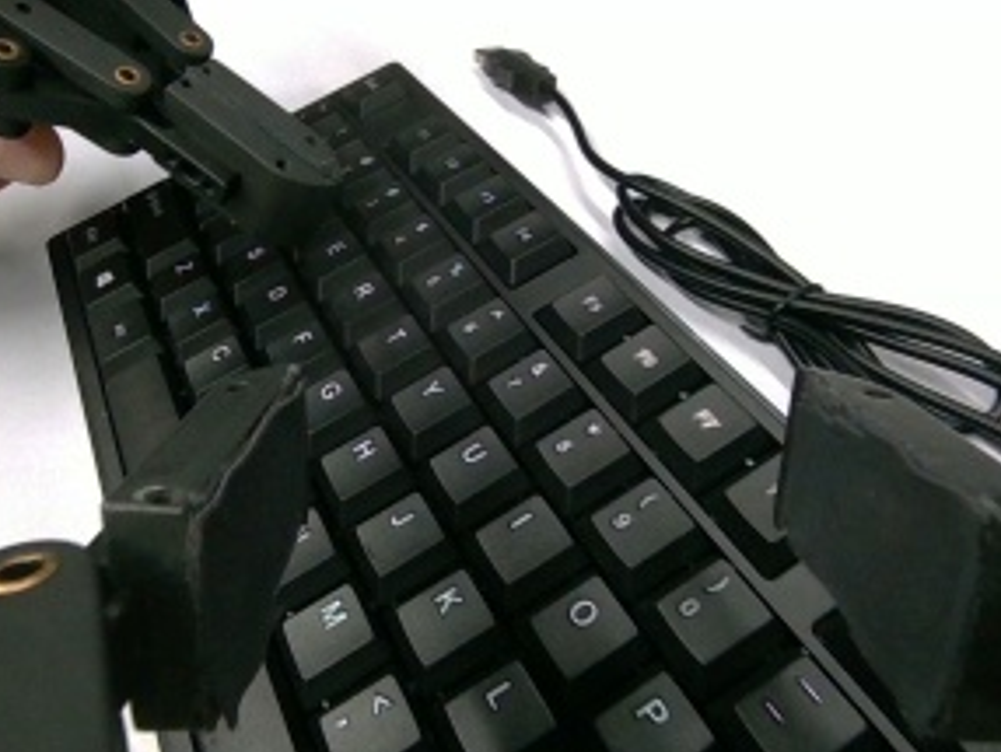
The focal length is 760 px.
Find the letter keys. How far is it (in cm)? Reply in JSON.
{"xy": [481, 463], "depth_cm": 15.0}
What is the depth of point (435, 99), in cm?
24.0
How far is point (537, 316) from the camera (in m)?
0.174
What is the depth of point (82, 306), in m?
0.214
